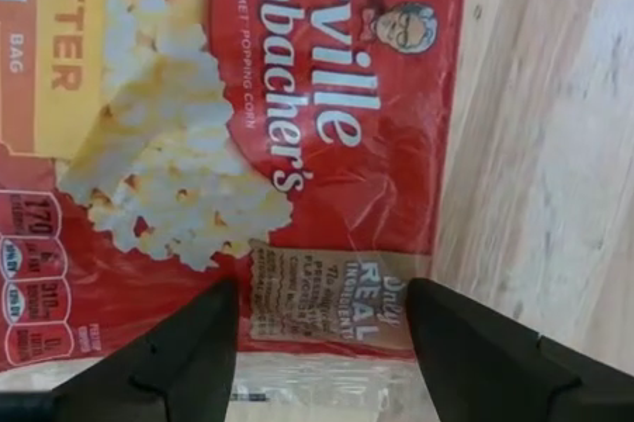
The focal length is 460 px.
Prompt: how far away is the red snack bag at (212,90) from the camera in this shot
Response: 9.1 centimetres

Prompt: To get my fingers lined up with the red snack bag at (212,90), which way and how far do I move sideways?
Response: Left: 2.4 centimetres

Prompt: What vertical correction in the tool frame aligns the tool tip with the red snack bag at (212,90)?
Response: Up: 4.7 centimetres

